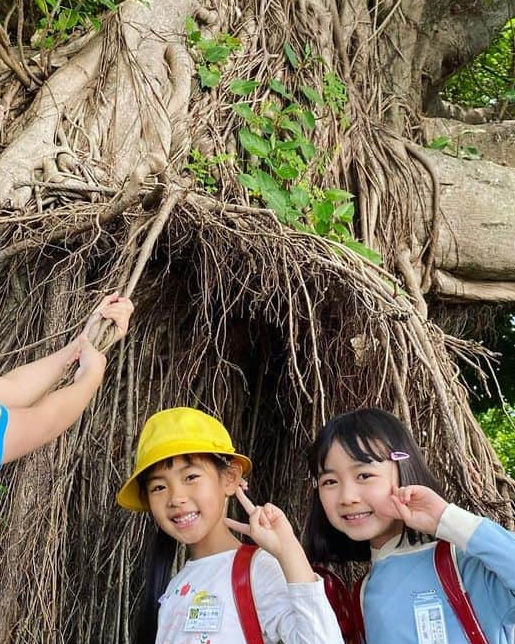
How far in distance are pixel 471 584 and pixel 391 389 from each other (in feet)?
2.39

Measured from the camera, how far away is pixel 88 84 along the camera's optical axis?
3253 mm

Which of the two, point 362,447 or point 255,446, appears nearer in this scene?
point 362,447

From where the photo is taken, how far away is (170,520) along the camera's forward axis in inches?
92.4

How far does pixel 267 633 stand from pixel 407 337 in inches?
34.2

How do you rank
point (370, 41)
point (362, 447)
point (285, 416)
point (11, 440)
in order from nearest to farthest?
point (11, 440) < point (362, 447) < point (285, 416) < point (370, 41)

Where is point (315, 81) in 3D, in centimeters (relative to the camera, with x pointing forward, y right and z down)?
(368, 21, -85)

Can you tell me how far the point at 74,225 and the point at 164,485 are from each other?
0.69 m

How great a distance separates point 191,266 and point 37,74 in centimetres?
94

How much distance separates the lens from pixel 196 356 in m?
3.01

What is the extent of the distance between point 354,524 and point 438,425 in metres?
0.66

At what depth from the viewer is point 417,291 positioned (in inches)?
136

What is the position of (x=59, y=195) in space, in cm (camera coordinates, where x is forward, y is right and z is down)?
(273, -52, -33)

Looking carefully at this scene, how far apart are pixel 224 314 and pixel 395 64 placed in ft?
7.25

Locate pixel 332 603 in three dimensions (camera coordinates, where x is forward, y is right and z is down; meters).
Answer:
(2.35, 0.16, 0.60)

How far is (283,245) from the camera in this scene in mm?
2643

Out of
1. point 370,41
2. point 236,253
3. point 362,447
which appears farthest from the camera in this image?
point 370,41

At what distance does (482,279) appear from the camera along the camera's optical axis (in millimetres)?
4295

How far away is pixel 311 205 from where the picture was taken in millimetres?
3228

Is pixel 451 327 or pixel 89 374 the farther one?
pixel 451 327

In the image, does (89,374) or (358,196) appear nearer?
(89,374)

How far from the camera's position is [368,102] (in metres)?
4.04

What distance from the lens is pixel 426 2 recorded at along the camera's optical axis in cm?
483
